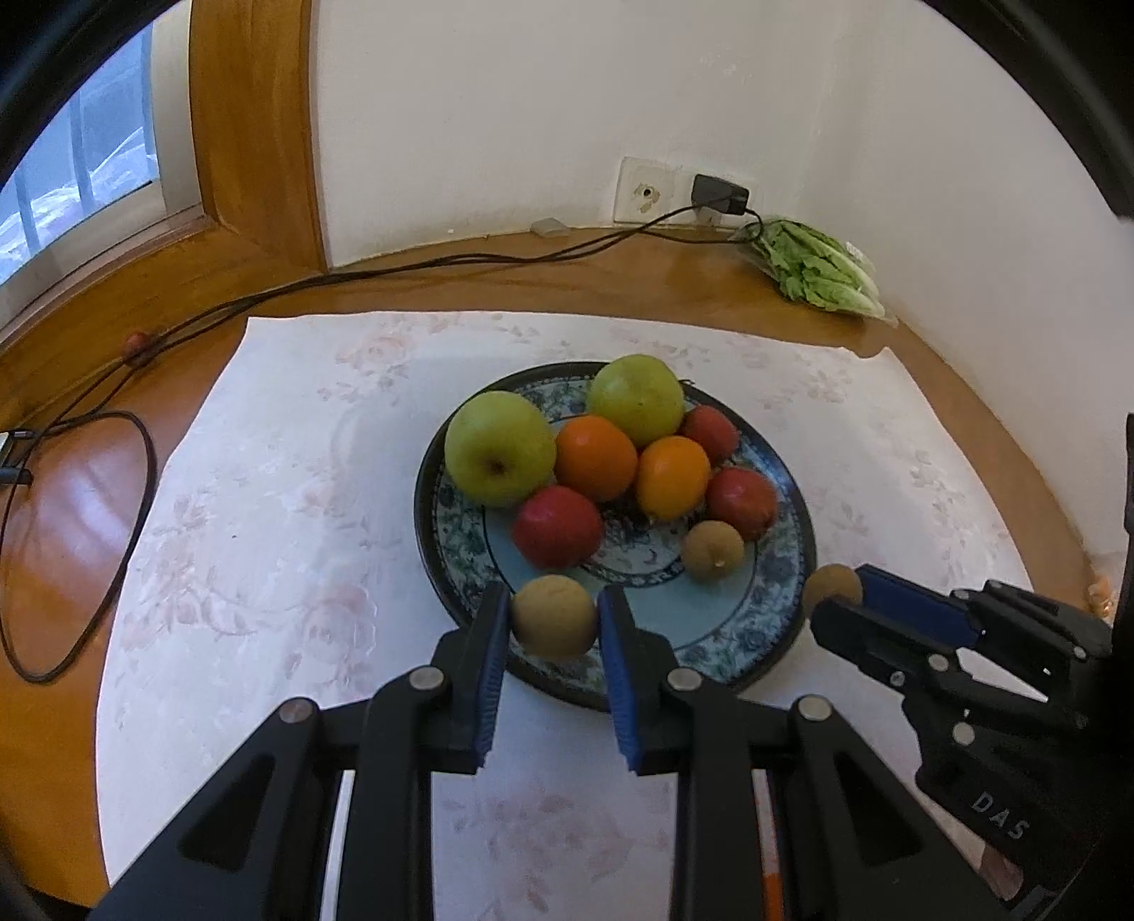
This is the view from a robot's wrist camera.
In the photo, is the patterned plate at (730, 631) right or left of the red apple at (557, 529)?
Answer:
right
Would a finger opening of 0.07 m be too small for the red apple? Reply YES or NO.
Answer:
NO
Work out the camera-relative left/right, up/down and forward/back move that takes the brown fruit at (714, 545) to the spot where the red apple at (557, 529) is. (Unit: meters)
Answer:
0.060 m to the left, then 0.008 m up, then 0.009 m back
